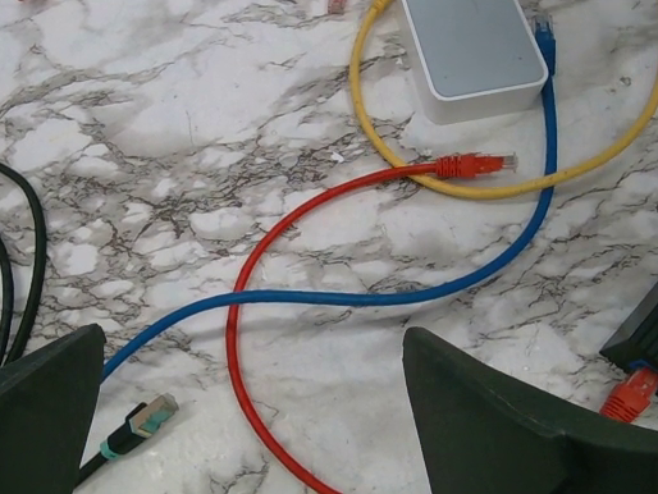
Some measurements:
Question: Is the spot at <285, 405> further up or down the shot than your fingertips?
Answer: Down

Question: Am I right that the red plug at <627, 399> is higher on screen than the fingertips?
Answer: No

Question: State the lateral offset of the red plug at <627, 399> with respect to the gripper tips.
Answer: Right: 16.9 centimeters

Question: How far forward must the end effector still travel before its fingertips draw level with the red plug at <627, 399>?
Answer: Roughly 2.1 centimeters

